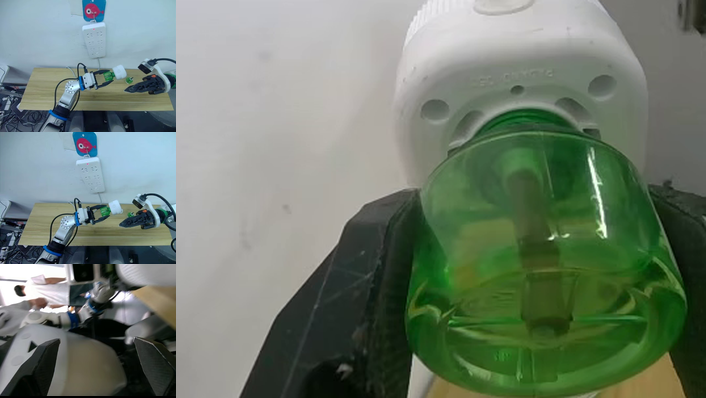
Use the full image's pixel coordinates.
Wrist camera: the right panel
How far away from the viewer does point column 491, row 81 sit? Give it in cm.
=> Roughly 9.6cm.
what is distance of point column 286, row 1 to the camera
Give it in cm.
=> Roughly 27.2cm.
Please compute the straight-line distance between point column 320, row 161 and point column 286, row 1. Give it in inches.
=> Roughly 3.4in.
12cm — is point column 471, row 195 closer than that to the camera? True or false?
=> True.
